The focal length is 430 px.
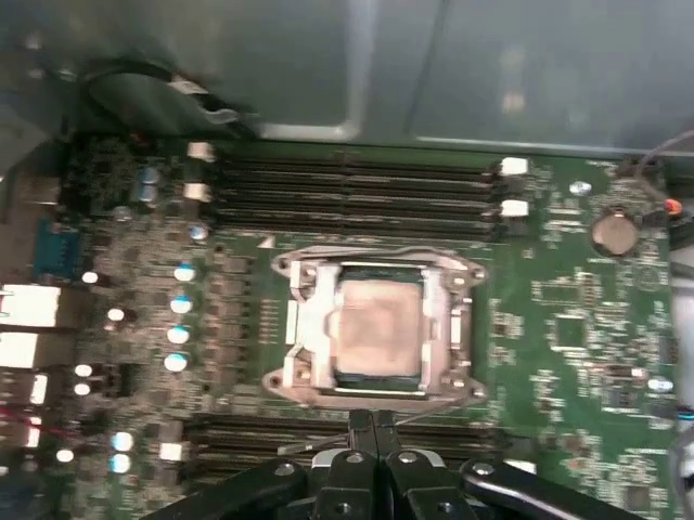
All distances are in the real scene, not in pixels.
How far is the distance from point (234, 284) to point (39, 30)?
118 millimetres

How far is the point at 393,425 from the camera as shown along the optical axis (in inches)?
5.51

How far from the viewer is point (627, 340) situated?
20.5cm

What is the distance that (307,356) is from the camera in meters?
0.198

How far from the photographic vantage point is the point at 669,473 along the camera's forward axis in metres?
0.195

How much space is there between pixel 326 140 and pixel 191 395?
141 millimetres

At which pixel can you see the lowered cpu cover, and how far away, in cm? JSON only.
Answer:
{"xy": [450, 326], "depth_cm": 19.9}

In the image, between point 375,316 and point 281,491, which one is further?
point 375,316

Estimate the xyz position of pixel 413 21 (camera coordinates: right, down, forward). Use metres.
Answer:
(0.022, -0.076, 0.133)

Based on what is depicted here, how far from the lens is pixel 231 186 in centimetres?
21.1

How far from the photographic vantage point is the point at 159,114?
198 mm

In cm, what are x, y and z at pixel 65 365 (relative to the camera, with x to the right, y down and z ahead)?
(-12.8, 4.6, 19.6)

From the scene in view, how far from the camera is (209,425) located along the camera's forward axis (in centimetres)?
19.4

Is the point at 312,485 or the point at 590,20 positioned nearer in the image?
the point at 312,485

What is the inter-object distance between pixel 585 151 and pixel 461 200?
0.067m

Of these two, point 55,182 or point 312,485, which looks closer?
point 312,485

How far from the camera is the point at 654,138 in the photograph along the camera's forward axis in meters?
0.199

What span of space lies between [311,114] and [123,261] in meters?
0.116
